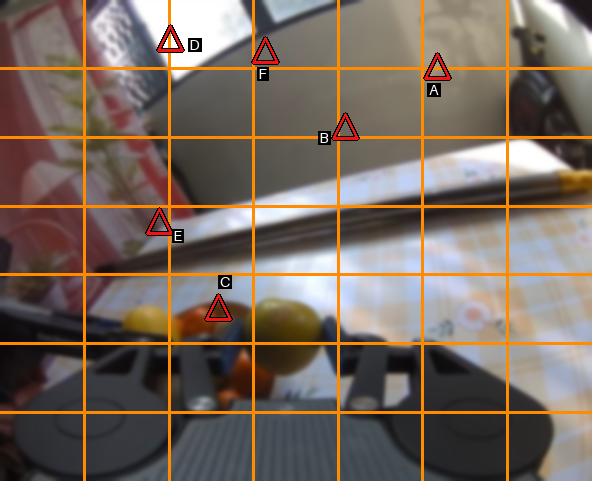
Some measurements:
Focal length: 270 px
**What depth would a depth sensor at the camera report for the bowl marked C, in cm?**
Approx. 28.1 cm

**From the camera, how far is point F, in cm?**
Approx. 112.3 cm

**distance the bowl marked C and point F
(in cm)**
Approx. 139.9 cm

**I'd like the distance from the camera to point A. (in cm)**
Approx. 91.3 cm

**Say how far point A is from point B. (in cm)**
Approx. 59.8 cm

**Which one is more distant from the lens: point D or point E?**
Point D

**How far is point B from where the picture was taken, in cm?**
Approx. 128.4 cm

